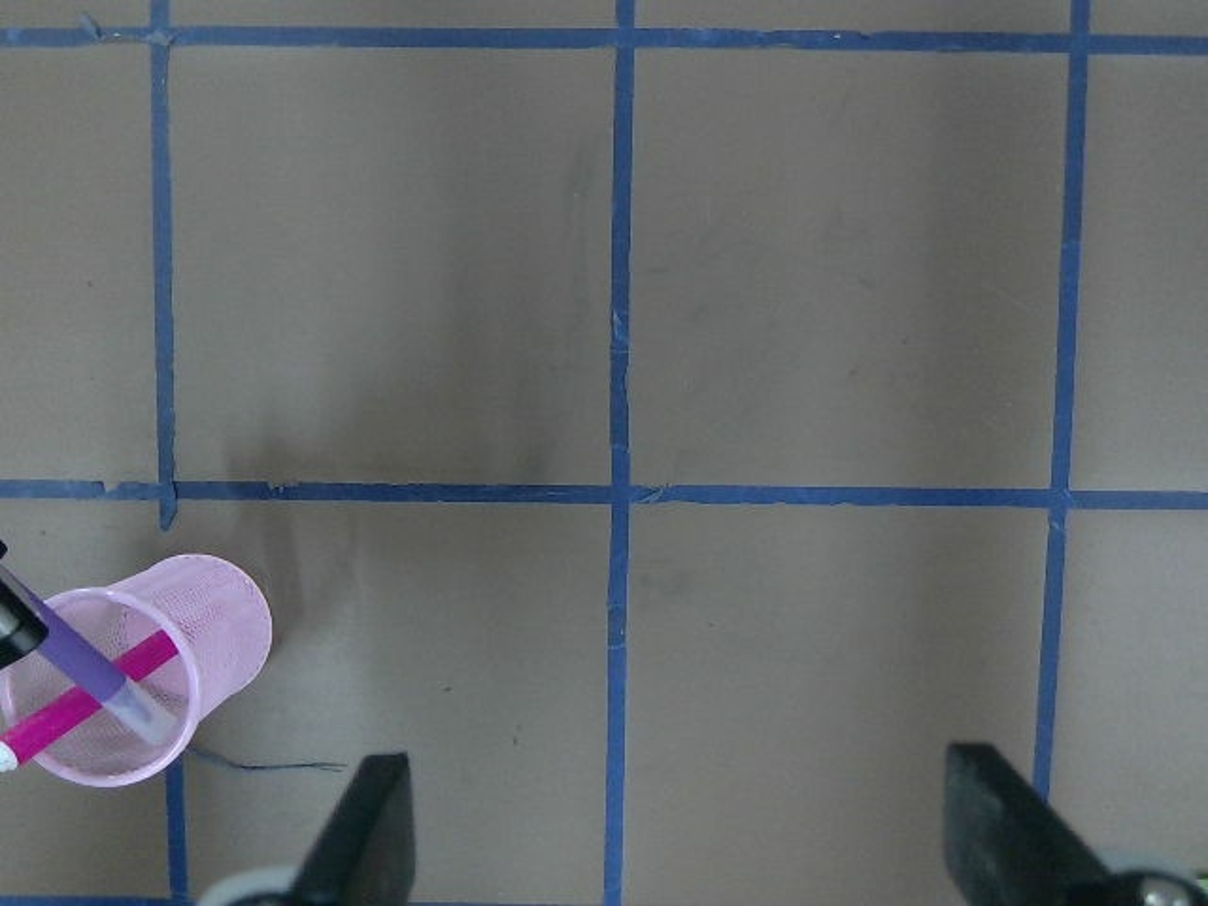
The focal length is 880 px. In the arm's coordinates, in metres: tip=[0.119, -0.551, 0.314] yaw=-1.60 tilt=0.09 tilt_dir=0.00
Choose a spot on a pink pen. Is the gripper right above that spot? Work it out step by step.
Pink pen: pixel (23, 740)
Spot straight below the gripper: (634, 547)
Gap right in the picture ≈ -0.259 m
Gap up in the picture ≈ -0.060 m
Picture right, in the arm's axes = (cos(yaw), sin(yaw)) = (cos(-1.60), sin(-1.60)) = (-0.029, -1.000)
Picture up, in the arm's axes = (-sin(yaw), cos(yaw)) = (1.000, -0.029)
Move = gap right · picture right + gap up · picture up = -0.259 · (-0.029, -1.000) + (-0.060) · (1.000, -0.029) = (-0.052, 0.261) m
Goal = tip + move = (0.119, -0.551) + (-0.052, 0.261) = (0.067, -0.290) m
Length of the move = √((-0.052)² + 0.261²) = 0.266 m
Lined up (within 0.02 m)? 0.266 ≥ 0.02, so no
